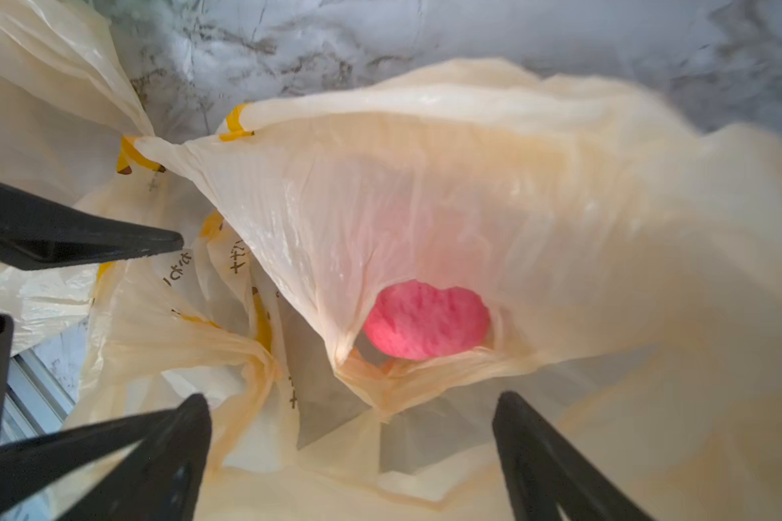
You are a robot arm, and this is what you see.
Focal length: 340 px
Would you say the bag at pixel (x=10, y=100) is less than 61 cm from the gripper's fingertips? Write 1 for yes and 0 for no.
1
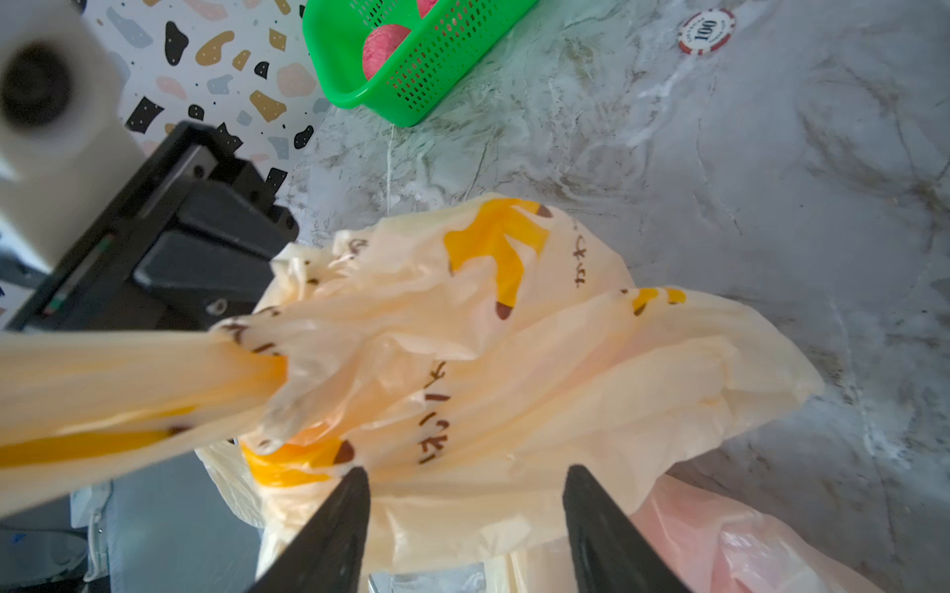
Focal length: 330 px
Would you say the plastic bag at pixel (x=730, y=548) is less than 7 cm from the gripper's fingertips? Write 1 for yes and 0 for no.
0
